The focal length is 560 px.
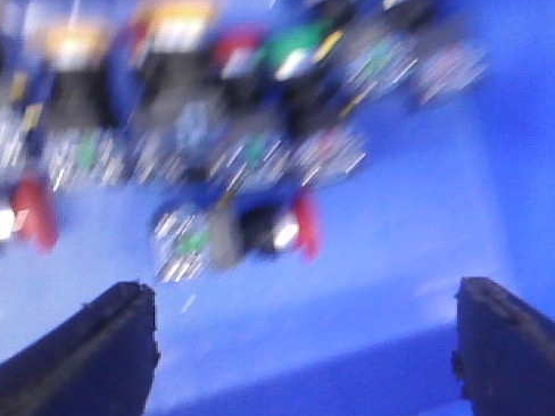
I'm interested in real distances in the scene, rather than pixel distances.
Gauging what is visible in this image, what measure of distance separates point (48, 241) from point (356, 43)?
0.562 feet

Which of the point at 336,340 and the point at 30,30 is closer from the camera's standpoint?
the point at 30,30

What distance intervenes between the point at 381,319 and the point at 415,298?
0.023 meters

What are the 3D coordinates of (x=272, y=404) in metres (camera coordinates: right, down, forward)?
(-0.002, 0.103, 0.300)

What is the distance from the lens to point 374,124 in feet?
1.002

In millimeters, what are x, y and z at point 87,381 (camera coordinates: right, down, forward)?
(-28, 26, 85)

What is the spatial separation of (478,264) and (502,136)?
0.243 feet

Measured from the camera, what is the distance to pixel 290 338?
0.991 feet

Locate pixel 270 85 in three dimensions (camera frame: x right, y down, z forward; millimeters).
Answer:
(-3, -58, 265)

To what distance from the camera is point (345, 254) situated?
1.003 feet

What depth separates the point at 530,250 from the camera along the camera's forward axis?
0.307 metres

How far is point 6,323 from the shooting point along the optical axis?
273 mm

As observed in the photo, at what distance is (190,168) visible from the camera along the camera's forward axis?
0.261 meters

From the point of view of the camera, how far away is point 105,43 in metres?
0.257

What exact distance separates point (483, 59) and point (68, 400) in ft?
0.923

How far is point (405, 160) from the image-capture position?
1.017ft

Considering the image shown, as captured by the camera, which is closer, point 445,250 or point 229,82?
point 229,82

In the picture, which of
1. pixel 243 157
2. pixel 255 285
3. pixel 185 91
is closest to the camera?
pixel 185 91

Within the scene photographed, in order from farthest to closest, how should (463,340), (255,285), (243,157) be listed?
(255,285), (243,157), (463,340)

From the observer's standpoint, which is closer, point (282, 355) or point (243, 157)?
point (243, 157)

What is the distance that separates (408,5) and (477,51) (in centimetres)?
4.7

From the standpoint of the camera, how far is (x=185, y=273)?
286 millimetres

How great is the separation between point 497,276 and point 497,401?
24.6cm
